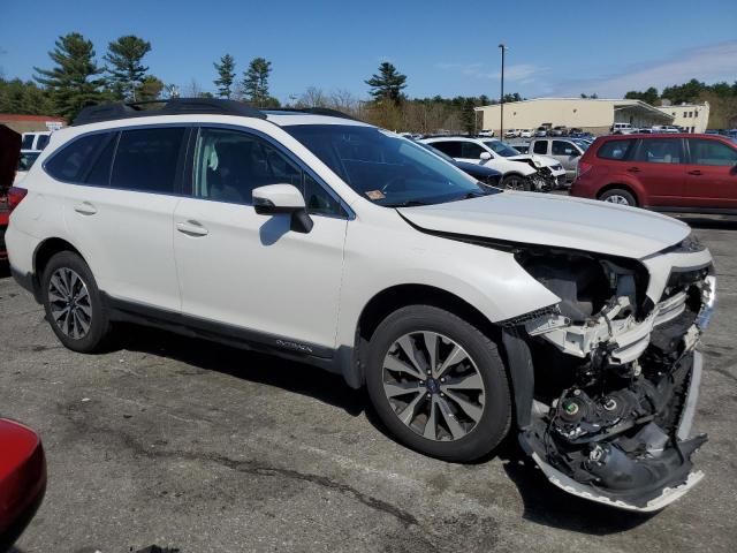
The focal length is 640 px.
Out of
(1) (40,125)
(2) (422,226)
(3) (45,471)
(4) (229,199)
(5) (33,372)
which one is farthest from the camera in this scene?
(1) (40,125)

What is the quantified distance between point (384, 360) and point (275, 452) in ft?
2.64

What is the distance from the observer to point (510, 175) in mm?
17922

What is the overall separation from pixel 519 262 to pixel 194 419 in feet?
7.29

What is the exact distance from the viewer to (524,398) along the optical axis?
2.99 meters

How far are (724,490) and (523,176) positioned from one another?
50.5 feet

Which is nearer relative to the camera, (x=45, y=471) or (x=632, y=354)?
(x=45, y=471)

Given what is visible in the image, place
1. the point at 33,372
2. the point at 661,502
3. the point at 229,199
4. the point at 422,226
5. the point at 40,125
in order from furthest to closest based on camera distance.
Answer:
the point at 40,125 → the point at 33,372 → the point at 229,199 → the point at 422,226 → the point at 661,502

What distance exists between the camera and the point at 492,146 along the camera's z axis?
19.3m

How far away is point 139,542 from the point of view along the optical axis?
2760 millimetres

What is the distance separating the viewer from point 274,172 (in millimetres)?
3926

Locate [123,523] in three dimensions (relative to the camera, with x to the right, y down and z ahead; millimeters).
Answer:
(-1108, 1118, 2898)

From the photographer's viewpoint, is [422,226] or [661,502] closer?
[661,502]

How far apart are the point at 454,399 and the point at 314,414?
1.14m

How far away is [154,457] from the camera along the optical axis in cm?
349

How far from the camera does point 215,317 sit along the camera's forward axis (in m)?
4.11

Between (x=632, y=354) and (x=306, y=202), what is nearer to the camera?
(x=632, y=354)

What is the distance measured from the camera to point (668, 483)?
269 cm

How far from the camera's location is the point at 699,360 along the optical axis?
3.57m

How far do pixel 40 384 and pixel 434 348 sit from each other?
9.93 ft

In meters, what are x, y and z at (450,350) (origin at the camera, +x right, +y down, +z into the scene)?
(0.41, 0.37, 3.21)

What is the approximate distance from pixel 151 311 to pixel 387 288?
1.96 metres

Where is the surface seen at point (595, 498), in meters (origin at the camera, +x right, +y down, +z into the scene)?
(0.95, 0.92, 2.66)
